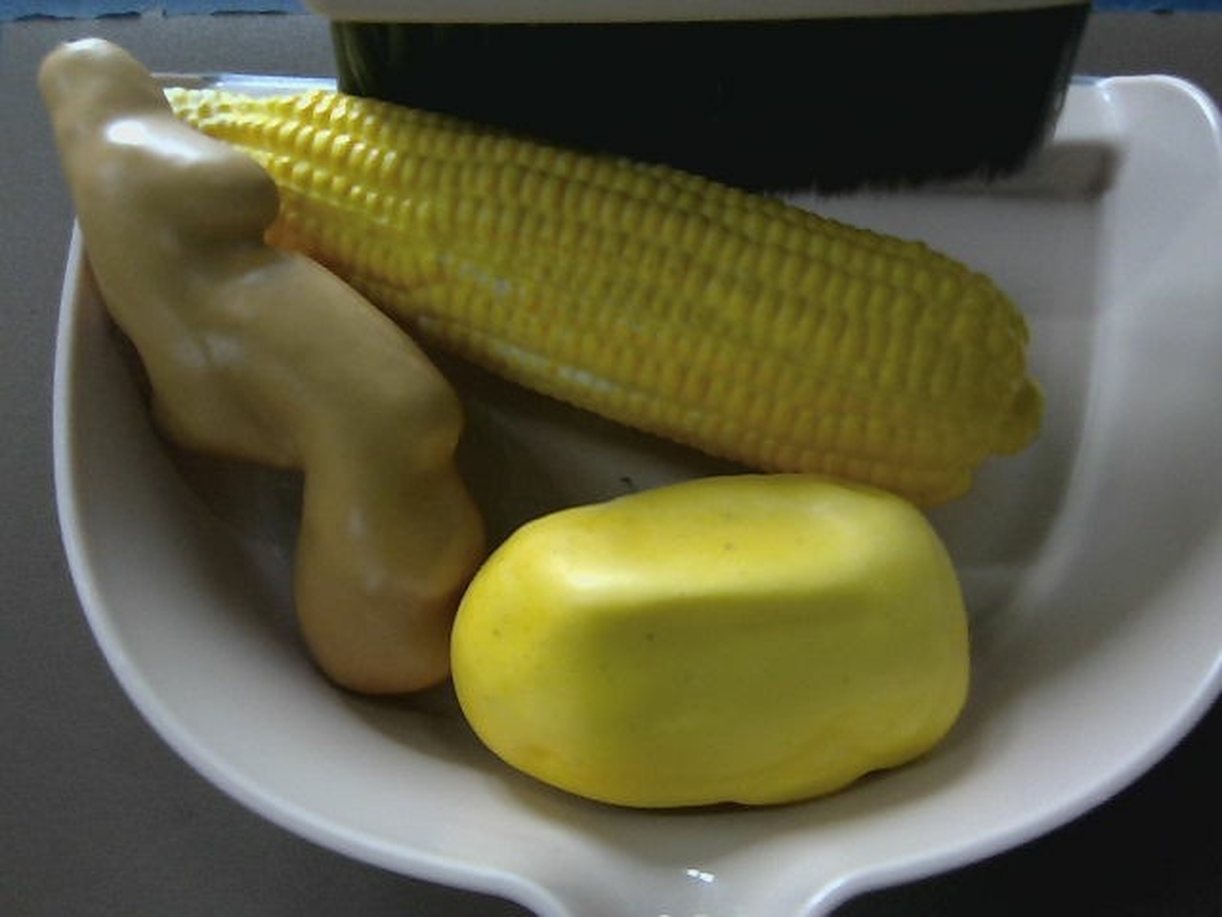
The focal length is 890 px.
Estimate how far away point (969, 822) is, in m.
0.137
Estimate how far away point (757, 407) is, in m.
0.159
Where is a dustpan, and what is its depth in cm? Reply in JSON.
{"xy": [1125, 575], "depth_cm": 17.5}
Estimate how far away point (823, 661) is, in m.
0.141
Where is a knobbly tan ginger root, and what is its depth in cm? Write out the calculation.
Pixel: (268, 384)
Endpoints: (70, 43), (449, 624)
Span in the image = sqrt((449 - 70)^2 + (624 - 43)^2) = 694 px
True span ≈ 12.6 cm
Depth = focal length * true span / span in the image = 890 * 12.6 / 694 = 16.2 cm
